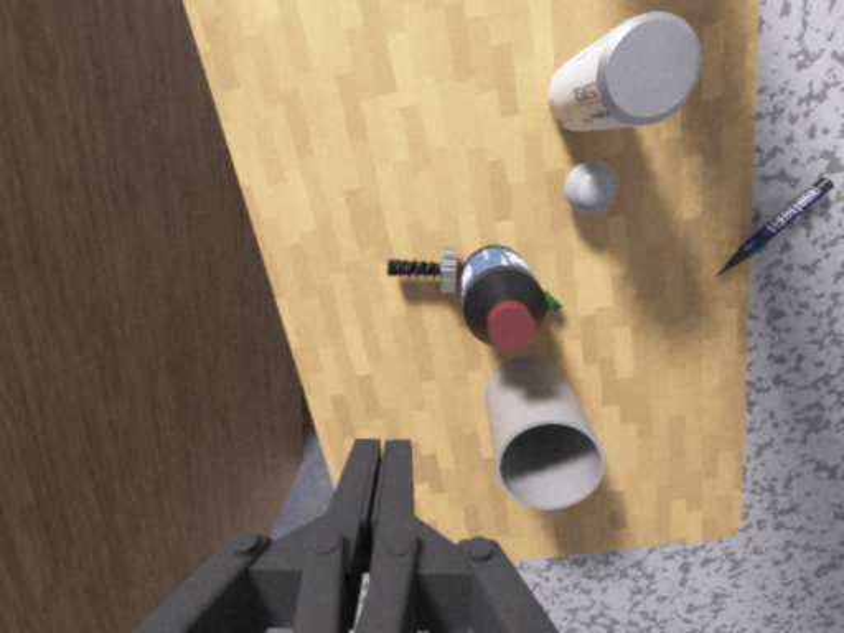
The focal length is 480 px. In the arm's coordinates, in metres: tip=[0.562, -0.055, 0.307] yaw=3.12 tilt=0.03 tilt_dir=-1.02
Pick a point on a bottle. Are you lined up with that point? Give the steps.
Bottle: pixel (501, 299)
Going straight down, the gripper lands at: (427, 240)
Gap right in the image ≈ 0.053 m
Gap up in the image ≈ -0.018 m
Image right, in the arm's axes = (cos(yaw), sin(yaw)) = (cos(3.12), sin(3.12)) = (-1.000, 0.022)
Image up, in the arm's axes = (-sin(yaw), cos(yaw)) = (-0.022, -1.000)
Move = gap right × image right + gap up × image up = 0.053 × (-1.000, 0.022) + (-0.018) × (-0.022, -1.000) = (-0.053, 0.019) m
Goal = tip + move = (0.562, -0.055) + (-0.053, 0.019) = (0.509, -0.036) m
Length of the move = √((-0.053)² + 0.019²) = 0.056 m
Lined up (within 0.02 m)? 0.056 ≥ 0.02, so no
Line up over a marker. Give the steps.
Marker: pixel (780, 221)
Going straight down, the gripper lands at: (427, 240)
Gap right in the image ≈ 0.285 m
Gap up in the image ≈ 0.020 m
Image right, in the arm's axes = (cos(yaw), sin(yaw)) = (cos(3.12), sin(3.12)) = (-1.000, 0.022)
Image up, in the arm's axes = (-sin(yaw), cos(yaw)) = (-0.022, -1.000)
Move = gap right × image right + gap up × image up = 0.285 × (-1.000, 0.022) + 0.020 × (-0.022, -1.000) = (-0.285, -0.014) m
Goal = tip + move = (0.562, -0.055) + (-0.285, -0.014) = (0.277, -0.069) m
Length of the move = √((-0.285)² + (-0.014)²) = 0.285 m
Lined up before moving (within 0.02 m)? 0.285 ≥ 0.02, so no
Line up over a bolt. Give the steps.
Bolt: pixel (439, 269)
Going straight down, the gripper lands at: (427, 240)
Gap right in the image ≈ 0.010 m
Gap up in the image ≈ -0.020 m
Image right, in the arm's axes = (cos(yaw), sin(yaw)) = (cos(3.12), sin(3.12)) = (-1.000, 0.022)
Image up, in the arm's axes = (-sin(yaw), cos(yaw)) = (-0.022, -1.000)
Move = gap right × image right + gap up × image up = 0.010 × (-1.000, 0.022) + (-0.020) × (-0.022, -1.000) = (-0.010, 0.020) m
Goal = tip + move = (0.562, -0.055) + (-0.010, 0.020) = (0.552, -0.035) m
Length of the move = √((-0.010)² + 0.020²) = 0.022 m
Lined up before moving (within 0.02 m)? 0.022 ≥ 0.02, so no
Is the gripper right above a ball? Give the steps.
Ball: pixel (590, 187)
Going straight down, the gripper lands at: (427, 240)
Gap right in the image ≈ 0.123 m
Gap up in the image ≈ 0.049 m
Image right, in the arm's axes = (cos(yaw), sin(yaw)) = (cos(3.12), sin(3.12)) = (-1.000, 0.022)
Image up, in the arm's axes = (-sin(yaw), cos(yaw)) = (-0.022, -1.000)
Move = gap right × image right + gap up × image up = 0.123 × (-1.000, 0.022) + 0.049 × (-0.022, -1.000) = (-0.124, -0.046) m
Goal = tip + move = (0.562, -0.055) + (-0.124, -0.046) = (0.438, -0.101) m
Length of the move = √((-0.124)² + (-0.046)²) = 0.132 m
Lined up (within 0.02 m)? 0.132 ≥ 0.02, so no
